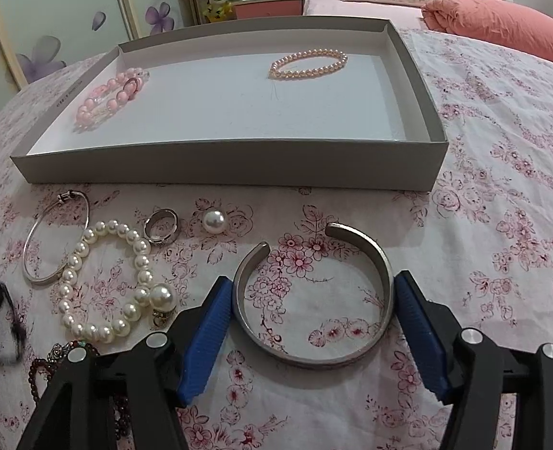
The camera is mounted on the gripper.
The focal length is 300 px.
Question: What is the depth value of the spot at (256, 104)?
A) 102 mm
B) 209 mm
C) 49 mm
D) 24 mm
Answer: B

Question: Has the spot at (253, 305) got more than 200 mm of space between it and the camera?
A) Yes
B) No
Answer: B

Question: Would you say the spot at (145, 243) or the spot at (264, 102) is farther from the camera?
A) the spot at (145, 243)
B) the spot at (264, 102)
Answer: B

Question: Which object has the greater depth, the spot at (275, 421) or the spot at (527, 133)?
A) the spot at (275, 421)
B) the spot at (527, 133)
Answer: B

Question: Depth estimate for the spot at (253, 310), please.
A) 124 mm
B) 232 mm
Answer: A

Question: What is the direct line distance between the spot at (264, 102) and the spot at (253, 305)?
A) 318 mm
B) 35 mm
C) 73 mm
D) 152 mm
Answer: D

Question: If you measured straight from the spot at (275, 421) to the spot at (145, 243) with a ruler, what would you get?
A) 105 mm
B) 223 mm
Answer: A

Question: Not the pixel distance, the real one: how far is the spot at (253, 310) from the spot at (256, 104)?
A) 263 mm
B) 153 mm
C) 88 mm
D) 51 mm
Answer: B

